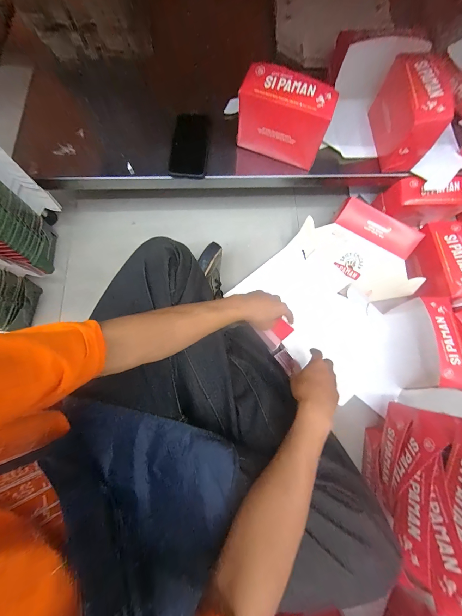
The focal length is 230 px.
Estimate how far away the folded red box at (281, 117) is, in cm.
46.8
